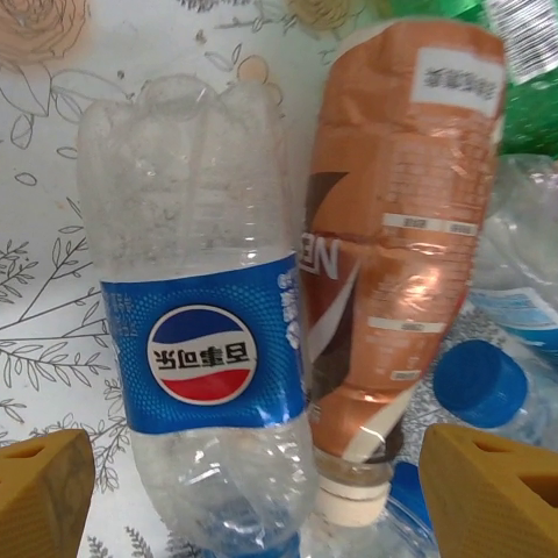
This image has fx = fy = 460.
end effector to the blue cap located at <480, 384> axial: 7.0 cm.
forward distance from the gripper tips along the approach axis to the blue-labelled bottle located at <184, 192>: 3.5 cm.
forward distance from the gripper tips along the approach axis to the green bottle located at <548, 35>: 9.5 cm.
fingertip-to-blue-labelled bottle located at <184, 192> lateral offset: Left by 1.7 cm.
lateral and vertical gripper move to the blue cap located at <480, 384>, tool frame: Right by 8.6 cm, down by 3.8 cm.
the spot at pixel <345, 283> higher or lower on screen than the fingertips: Higher.
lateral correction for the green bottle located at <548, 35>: Right.
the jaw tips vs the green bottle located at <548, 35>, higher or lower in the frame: Lower.
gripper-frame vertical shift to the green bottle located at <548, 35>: Up by 8.0 cm.
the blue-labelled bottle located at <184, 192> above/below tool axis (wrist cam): Up by 4.4 cm.
